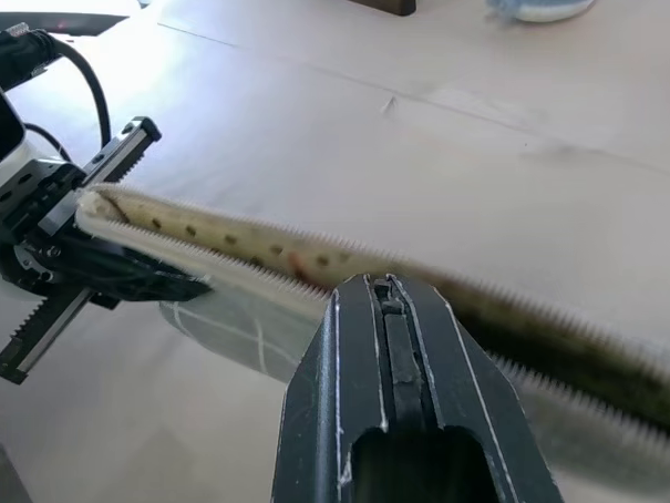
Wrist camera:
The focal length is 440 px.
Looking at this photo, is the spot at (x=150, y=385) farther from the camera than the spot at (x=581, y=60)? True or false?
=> False.
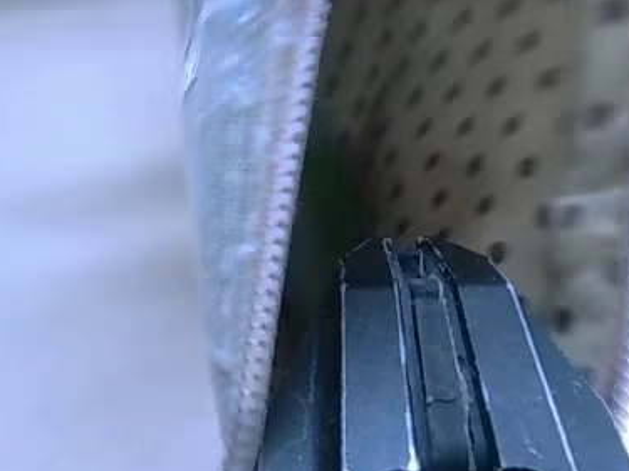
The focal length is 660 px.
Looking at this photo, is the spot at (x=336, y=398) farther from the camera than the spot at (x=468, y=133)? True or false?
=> False.
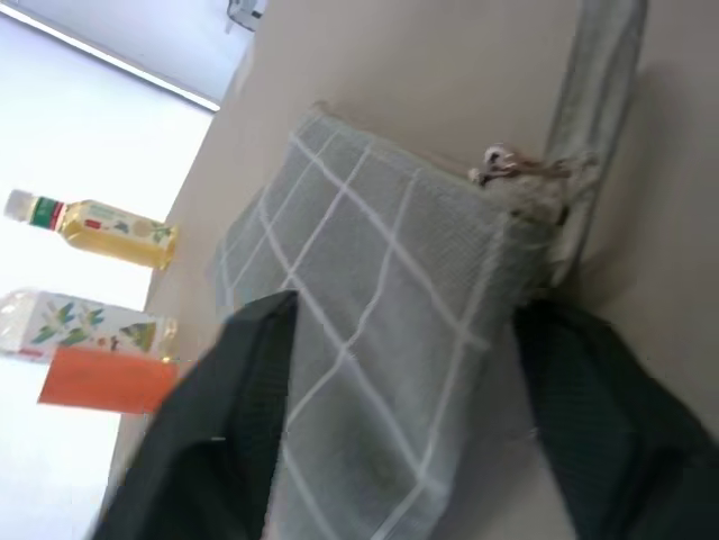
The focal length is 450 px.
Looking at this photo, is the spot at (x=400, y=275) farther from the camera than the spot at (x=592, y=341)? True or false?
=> True.
